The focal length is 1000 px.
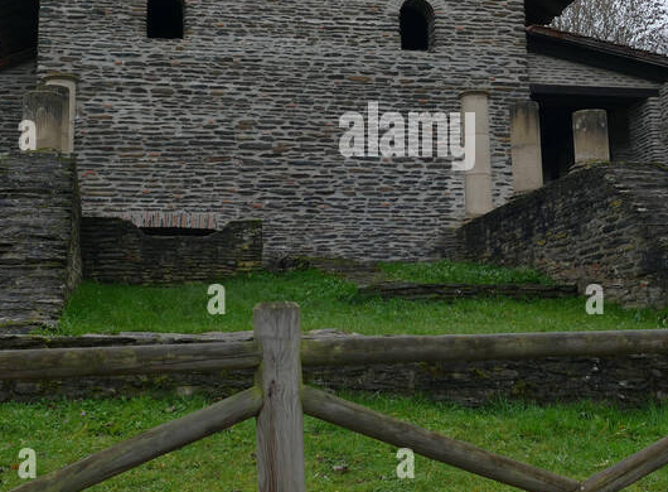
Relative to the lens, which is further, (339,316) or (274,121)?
(274,121)

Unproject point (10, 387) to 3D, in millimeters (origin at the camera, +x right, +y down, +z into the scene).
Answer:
(-2488, 1087, 8018)

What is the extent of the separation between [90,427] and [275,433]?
4430mm

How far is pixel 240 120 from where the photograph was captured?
17.0 metres

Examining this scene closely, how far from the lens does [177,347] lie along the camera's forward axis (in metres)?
3.35

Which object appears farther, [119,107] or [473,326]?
[119,107]

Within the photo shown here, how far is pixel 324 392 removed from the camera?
3278mm

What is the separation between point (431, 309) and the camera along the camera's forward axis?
1183cm

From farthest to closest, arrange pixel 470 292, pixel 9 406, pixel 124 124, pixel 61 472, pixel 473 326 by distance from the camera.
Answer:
pixel 124 124 → pixel 470 292 → pixel 473 326 → pixel 9 406 → pixel 61 472

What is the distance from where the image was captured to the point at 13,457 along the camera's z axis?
22.0 ft

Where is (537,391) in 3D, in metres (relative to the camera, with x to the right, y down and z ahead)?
(1.64, 1.17, 8.00)

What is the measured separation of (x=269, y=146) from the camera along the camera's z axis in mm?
17110

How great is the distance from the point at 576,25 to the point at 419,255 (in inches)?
805

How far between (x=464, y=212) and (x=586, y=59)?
203 inches

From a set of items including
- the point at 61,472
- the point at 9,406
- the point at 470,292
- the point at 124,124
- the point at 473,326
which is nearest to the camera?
the point at 61,472

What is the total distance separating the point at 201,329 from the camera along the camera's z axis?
33.7 feet

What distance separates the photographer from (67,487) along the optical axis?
3.12 m

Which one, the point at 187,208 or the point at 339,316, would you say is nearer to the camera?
the point at 339,316

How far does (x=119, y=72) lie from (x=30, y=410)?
10.0 m

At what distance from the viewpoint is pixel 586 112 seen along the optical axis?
16145 millimetres

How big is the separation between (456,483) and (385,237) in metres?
11.3

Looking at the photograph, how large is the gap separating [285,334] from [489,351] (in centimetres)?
82

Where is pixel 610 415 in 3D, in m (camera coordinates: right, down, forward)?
(2.15, 1.31, 7.67)
